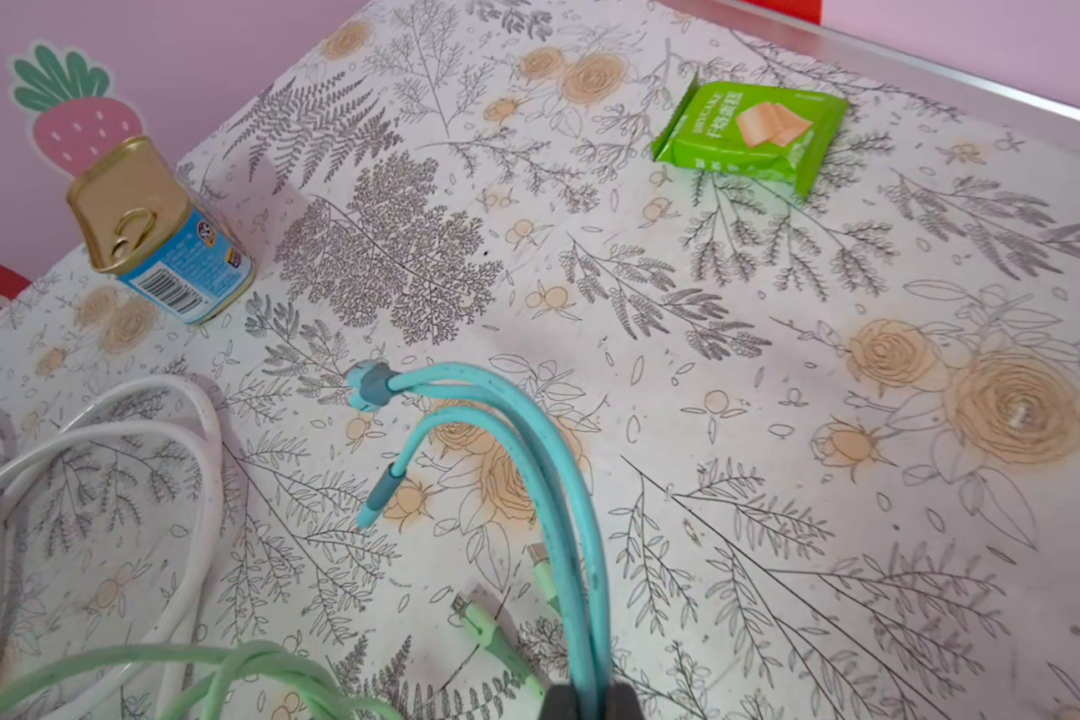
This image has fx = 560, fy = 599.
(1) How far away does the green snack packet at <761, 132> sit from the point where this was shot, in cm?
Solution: 24.9 centimeters
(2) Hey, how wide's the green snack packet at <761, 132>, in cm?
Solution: 4.3 centimeters
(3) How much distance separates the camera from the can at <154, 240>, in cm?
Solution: 27.7 centimeters
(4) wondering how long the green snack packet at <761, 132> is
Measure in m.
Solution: 0.071 meters
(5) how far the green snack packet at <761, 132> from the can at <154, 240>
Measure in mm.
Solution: 295 millimeters
